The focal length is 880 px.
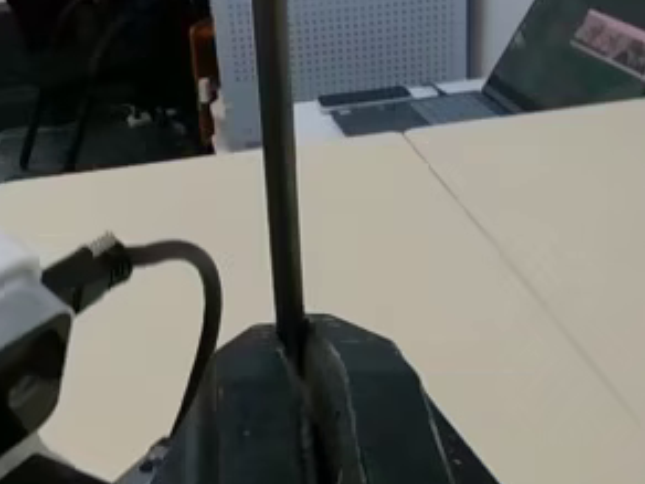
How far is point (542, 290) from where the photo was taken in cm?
55.3

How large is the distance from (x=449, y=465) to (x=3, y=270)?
0.127m

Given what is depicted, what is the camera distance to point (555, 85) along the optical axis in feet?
3.451

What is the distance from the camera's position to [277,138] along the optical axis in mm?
90

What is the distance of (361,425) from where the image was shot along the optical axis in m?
0.073

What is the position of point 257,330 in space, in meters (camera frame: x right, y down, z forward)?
(-0.007, 0.009, 0.087)

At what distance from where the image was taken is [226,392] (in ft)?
0.246

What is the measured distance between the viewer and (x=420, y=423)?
74 mm

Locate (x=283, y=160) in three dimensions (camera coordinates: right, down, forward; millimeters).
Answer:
(-4, -8, 91)

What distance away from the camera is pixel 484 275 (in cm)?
57.3

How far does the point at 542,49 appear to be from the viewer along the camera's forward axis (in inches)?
42.60

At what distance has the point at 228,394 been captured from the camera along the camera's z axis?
75 mm

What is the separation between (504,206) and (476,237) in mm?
54

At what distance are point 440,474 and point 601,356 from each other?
0.444 m

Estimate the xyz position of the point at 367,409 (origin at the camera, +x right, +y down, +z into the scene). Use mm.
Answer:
(4, 14, 75)
